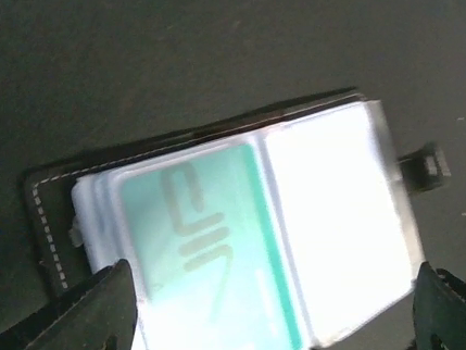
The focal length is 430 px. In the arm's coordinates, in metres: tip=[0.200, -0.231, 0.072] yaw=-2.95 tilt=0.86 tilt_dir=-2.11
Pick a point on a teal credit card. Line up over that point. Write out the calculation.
Teal credit card: pixel (217, 317)
Spot straight below the gripper: (176, 263)
Gap right in the image ~ 0.017 m
Gap up in the image ~ -0.020 m
Image right, in the arm's axes = (cos(yaw), sin(yaw)) = (cos(-2.95), sin(-2.95)) = (-0.982, -0.190)
Image up, in the arm's axes = (-sin(yaw), cos(yaw)) = (0.190, -0.982)
Move = gap right * image right + gap up * image up = 0.017 * (-0.982, -0.190) + (-0.020) * (0.190, -0.982) = (-0.020, 0.016) m
Target = tip + move = (0.200, -0.231) + (-0.020, 0.016) = (0.180, -0.215) m
Distance to move = sqrt((-0.020)**2 + 0.016**2) = 0.026 m
Lined up before the move (within 0.02 m)? 0.026 >= 0.02, so no
